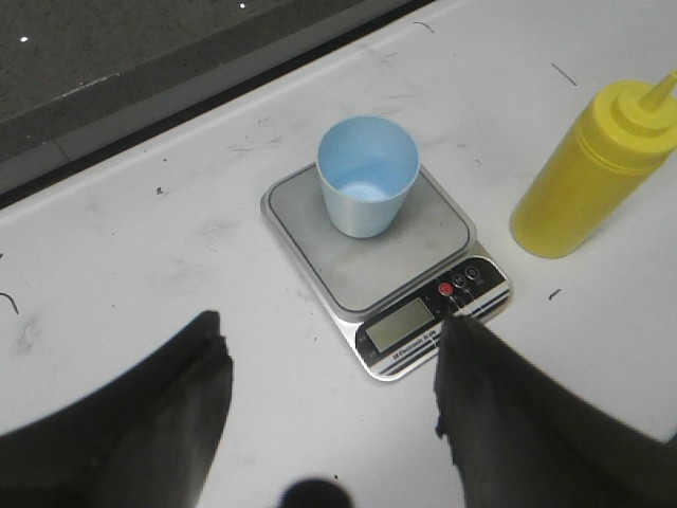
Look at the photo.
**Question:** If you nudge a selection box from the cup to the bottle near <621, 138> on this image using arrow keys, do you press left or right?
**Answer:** right

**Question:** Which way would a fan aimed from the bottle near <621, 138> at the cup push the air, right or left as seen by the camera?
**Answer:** left

